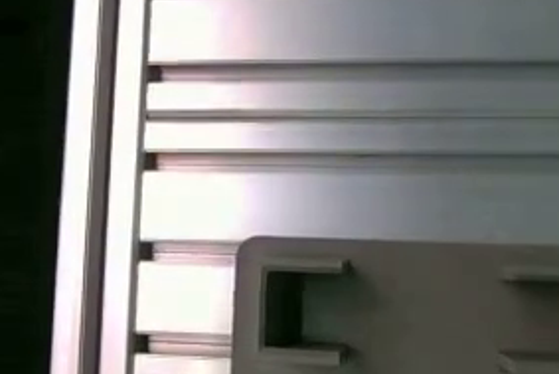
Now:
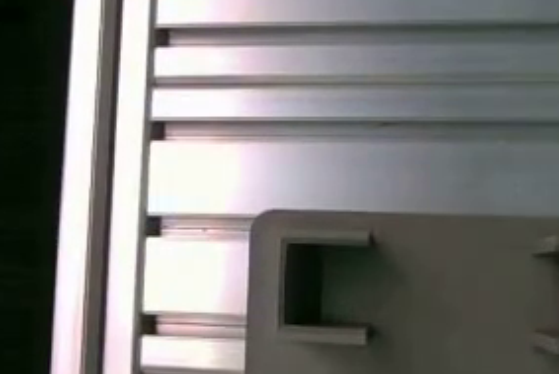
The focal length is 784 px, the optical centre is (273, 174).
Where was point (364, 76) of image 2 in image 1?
[343, 111]
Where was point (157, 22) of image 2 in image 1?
[149, 59]
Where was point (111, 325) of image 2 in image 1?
[106, 343]
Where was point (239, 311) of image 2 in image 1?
[227, 331]
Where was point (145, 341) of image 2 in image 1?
[138, 359]
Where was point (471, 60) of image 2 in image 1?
[443, 96]
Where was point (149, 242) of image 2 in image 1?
[141, 266]
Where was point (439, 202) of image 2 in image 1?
[412, 230]
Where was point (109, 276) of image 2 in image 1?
[105, 297]
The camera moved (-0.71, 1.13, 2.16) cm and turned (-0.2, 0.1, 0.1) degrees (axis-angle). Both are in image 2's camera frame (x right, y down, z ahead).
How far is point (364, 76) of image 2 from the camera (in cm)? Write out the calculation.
Same point in image 1: (343, 111)
Lens distortion: small
Corrected for the turn = (343, 111) rotated by (0.2, -0.1, -0.1) degrees = (342, 108)
Parallax in y = 108 - 76 = 32 px
Pixels from centre = 108 - 174 = -66 px
Depth = (focal length * move down - pixels from centre * move ahead) / parallax = (784 * 1.13 - (-66) * 2.16) / 32 = (885.92 - (-142.56)) / 32 = 1028.48 / 32 = 32.1 cm
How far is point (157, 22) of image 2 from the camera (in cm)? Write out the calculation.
Same point in image 1: (149, 59)
Lens distortion: small
Corrected for the turn = (149, 59) rotated by (0.2, -0.1, -0.1) degrees = (147, 56)
Parallax in y = 56 - 22 = 34 px
Pixels from centre = 56 - 174 = -118 px
Depth = (focal length * move down - pixels from centre * move ahead) / parallax = (784 * 1.13 - (-118) * 2.16) / 34 = (885.92 - (-254.88)) / 34 = 1140.8 / 34 = 33.6 cm
